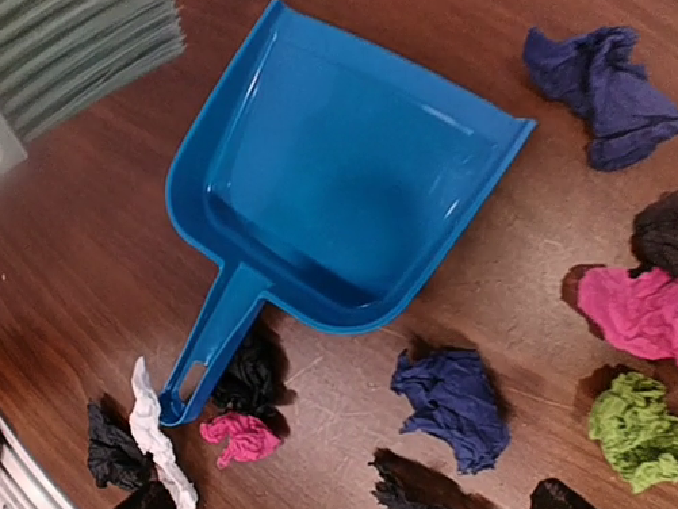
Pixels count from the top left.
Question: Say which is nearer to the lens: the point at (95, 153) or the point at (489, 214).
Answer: The point at (489, 214)

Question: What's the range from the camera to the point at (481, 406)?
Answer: Roughly 0.157 metres

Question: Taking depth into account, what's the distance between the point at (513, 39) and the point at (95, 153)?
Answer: Roughly 0.222 metres

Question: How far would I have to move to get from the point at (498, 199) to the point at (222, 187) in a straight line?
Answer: Roughly 0.120 metres

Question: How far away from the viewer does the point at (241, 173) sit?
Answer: Roughly 0.201 metres

